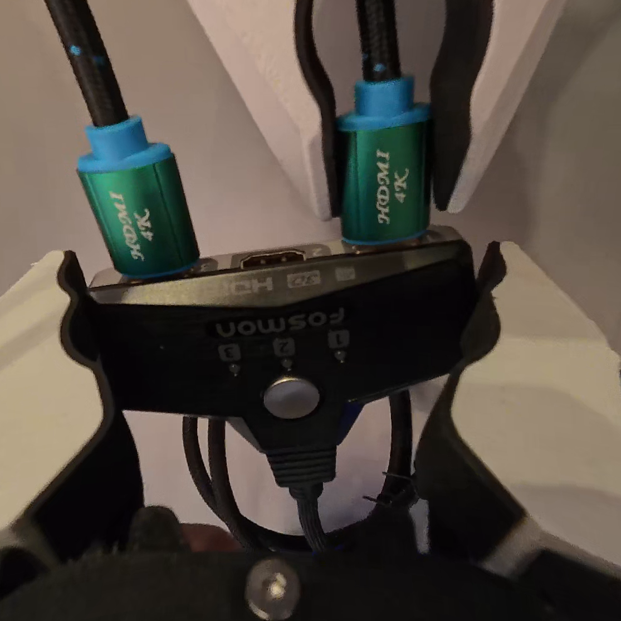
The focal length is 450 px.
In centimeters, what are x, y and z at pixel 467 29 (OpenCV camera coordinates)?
(2.6, -4.8, 7.5)

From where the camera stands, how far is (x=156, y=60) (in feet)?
0.720

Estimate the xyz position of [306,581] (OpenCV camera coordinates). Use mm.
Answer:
(-1, 30, 52)

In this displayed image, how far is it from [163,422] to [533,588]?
0.954 ft

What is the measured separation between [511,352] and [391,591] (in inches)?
2.05

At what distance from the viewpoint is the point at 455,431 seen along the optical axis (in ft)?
0.240

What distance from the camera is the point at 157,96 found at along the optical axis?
227 mm

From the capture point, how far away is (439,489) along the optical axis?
0.245 feet

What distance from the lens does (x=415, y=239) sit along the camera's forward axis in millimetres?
102

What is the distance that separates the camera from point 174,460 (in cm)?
32.8

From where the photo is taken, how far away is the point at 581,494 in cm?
6.7

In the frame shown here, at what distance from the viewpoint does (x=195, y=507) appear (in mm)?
343

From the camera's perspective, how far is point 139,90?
0.227m

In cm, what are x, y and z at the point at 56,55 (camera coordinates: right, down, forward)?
(-14.0, -14.0, 22.5)
